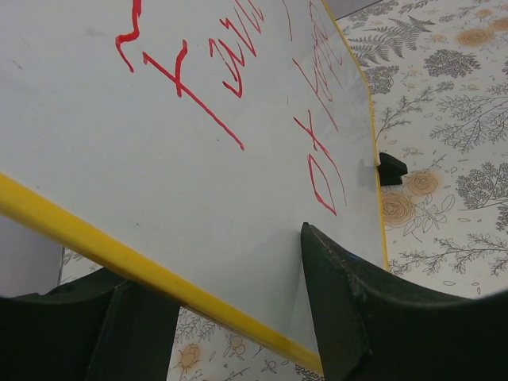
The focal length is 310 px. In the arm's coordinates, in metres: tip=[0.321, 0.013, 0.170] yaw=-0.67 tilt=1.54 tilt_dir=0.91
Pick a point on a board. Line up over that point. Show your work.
Board: pixel (159, 182)
Spot straight below the gripper: (244, 230)
Error right in the picture ~ -0.006 m
Error up in the picture ~ -0.019 m (measured parallel to the ground, though from here the point appears above the landing spot)
Picture right, in the arm's axes = (cos(yaw), sin(yaw)) = (cos(-0.67), sin(-0.67)) = (0.784, -0.621)
Picture up, in the arm's axes = (-sin(yaw), cos(yaw)) = (0.621, 0.784)
Move = error right * picture right + error up * picture up = -0.006 * (0.784, -0.621) + (-0.019) * (0.621, 0.784) = (-0.017, -0.011) m
Target = tip + move = (0.321, 0.013) + (-0.017, -0.011) = (0.304, 0.002) m
Distance to move = sqrt((-0.017)**2 + (-0.011)**2) = 0.02025 m
Already lined up (within 0.02 m)? 0.02025 >= 0.02, so no
